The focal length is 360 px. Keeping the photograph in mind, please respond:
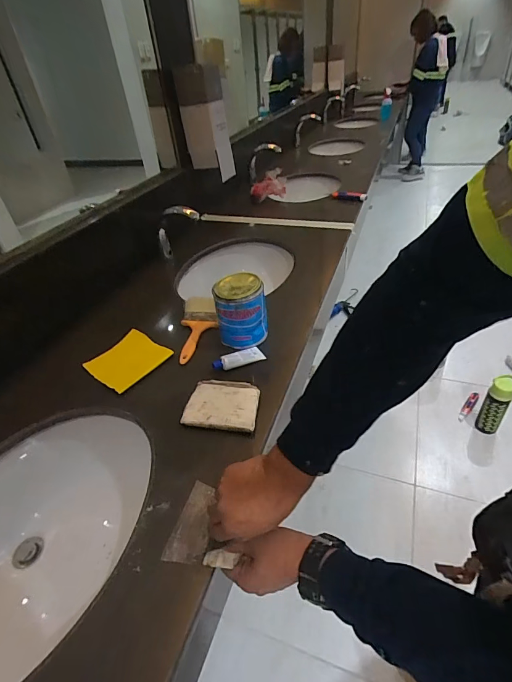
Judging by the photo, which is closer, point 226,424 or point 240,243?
point 226,424

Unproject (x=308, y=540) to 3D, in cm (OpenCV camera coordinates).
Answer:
(6.3, 23.7, 42.9)

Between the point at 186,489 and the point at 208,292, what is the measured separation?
796 millimetres

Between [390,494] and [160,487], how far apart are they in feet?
3.606

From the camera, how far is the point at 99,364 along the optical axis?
2.533ft

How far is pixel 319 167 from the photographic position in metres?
1.906

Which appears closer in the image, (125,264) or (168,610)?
(168,610)

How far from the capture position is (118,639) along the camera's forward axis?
407mm

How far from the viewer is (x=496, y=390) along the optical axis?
55.09 inches

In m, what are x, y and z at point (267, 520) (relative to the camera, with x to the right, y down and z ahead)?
(0.012, 0.195, 0.393)

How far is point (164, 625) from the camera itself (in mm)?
421

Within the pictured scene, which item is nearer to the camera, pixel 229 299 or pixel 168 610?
pixel 168 610

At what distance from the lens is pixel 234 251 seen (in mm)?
1243

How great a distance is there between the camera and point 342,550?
1.329 ft

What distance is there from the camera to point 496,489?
130.0cm

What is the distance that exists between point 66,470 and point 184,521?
1.110ft

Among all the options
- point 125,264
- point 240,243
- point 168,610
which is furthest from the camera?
point 240,243

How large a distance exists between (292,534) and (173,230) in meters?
1.107

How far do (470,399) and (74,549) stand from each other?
5.368ft

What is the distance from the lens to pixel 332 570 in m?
0.380

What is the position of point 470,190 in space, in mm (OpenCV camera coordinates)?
(157, -110, 265)

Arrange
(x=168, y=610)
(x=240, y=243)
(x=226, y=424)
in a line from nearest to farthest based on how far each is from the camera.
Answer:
(x=168, y=610) → (x=226, y=424) → (x=240, y=243)

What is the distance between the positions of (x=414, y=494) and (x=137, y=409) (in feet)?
3.765
